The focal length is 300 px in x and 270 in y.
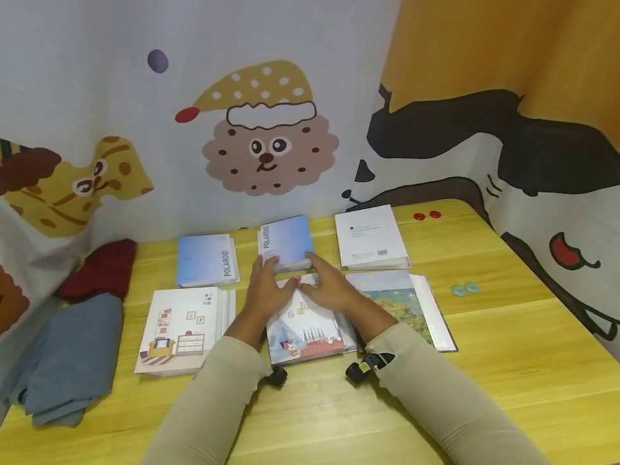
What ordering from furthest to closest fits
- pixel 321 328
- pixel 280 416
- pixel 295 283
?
pixel 295 283
pixel 321 328
pixel 280 416

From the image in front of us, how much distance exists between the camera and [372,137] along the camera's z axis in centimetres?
62.7

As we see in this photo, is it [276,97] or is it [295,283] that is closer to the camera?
[276,97]

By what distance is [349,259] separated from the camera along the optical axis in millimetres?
680

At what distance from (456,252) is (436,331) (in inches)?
9.17

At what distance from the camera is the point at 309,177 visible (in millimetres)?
677

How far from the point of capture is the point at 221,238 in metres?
0.73

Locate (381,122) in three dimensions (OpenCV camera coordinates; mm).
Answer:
(140, -239, 604)

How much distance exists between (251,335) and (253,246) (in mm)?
282

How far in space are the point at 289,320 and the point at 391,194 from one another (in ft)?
1.50

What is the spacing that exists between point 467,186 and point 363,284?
0.42m

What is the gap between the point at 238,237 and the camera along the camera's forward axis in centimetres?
76.5

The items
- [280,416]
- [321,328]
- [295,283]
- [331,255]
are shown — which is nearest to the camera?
[280,416]

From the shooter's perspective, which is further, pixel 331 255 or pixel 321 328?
pixel 331 255

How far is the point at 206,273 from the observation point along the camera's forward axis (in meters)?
0.64

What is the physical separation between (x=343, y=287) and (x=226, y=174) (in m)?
0.34

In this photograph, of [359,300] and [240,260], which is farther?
[240,260]

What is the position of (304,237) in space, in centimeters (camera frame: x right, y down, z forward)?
(-1.4, 1.2, 69.9)

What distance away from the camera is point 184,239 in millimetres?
699

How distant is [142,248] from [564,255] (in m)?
0.92

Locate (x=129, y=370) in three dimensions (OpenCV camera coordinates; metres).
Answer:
(-0.324, 0.275, 0.523)

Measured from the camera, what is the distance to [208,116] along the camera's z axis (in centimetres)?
50.5

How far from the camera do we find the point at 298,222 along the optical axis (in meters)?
0.73
